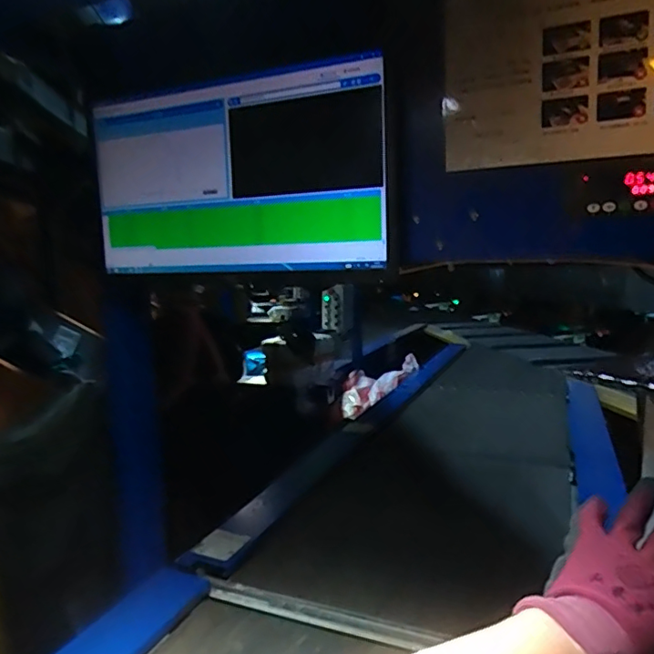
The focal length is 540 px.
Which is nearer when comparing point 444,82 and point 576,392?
point 444,82

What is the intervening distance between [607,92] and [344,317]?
2113 millimetres

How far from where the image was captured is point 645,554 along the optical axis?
39.6cm

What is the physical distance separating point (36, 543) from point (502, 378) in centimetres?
197.3

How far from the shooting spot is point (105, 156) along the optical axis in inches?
33.75

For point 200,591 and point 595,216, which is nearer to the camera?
point 595,216

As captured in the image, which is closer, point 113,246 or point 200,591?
point 113,246

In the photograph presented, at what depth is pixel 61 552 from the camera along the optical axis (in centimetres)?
140.4

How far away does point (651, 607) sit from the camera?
365 millimetres

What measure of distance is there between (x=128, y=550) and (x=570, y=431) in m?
1.458

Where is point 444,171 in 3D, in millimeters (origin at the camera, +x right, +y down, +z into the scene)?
(152, -199, 691)

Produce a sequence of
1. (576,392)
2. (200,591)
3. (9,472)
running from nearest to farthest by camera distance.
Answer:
(200,591) → (9,472) → (576,392)

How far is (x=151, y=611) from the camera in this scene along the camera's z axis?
87.4 centimetres

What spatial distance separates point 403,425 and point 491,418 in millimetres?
414

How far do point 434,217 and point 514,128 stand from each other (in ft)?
0.453

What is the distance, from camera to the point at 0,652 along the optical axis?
130.0cm

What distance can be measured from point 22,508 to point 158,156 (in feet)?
3.243

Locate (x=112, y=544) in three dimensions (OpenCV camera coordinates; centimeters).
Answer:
(-58.7, 59.5, 147.3)

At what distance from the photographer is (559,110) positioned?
62.8 cm

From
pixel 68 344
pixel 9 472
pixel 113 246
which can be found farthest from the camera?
pixel 68 344

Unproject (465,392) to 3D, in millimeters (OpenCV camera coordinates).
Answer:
(607, 285, 2353)

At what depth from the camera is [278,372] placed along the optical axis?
2402 mm

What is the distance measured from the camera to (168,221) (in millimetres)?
794
